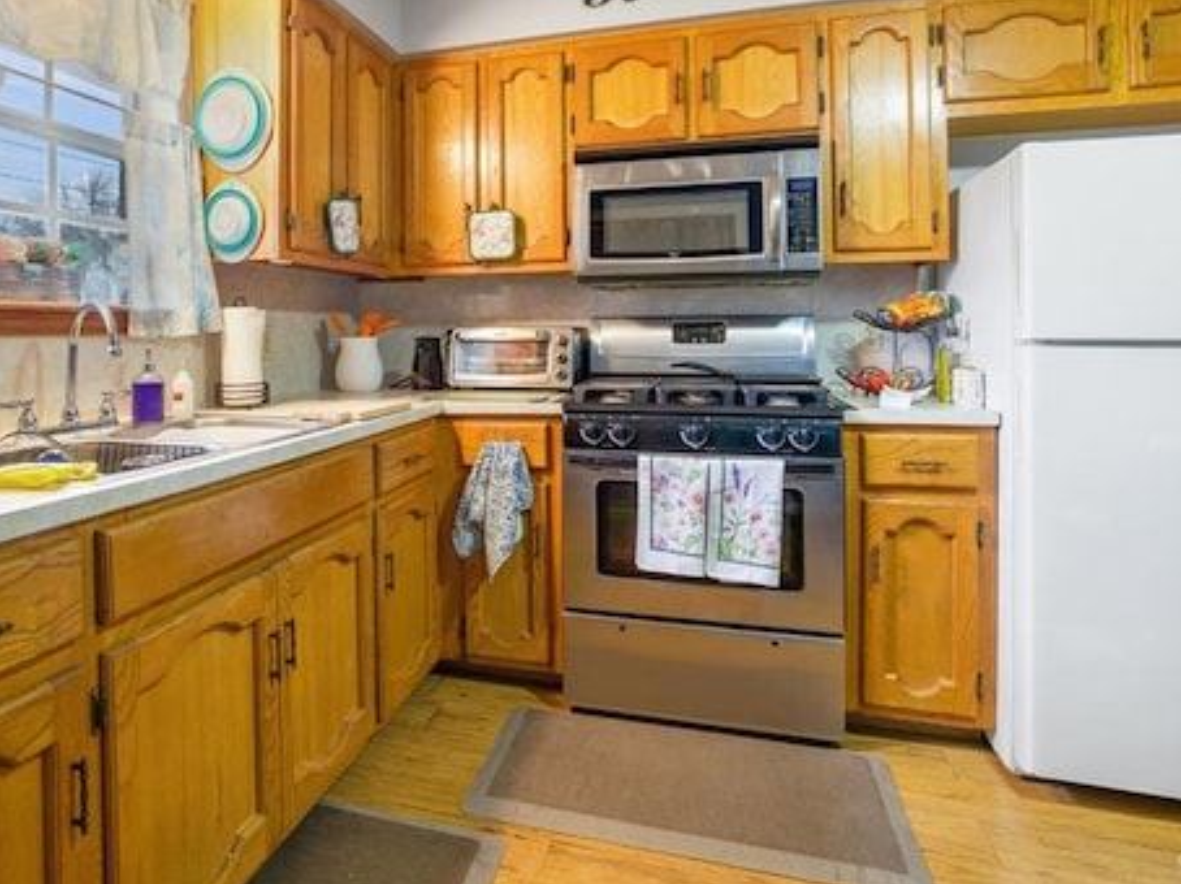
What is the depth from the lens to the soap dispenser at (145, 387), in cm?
186.4
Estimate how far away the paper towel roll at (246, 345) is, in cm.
218.9
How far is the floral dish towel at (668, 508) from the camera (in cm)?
206.4
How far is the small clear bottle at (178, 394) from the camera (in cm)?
194.6
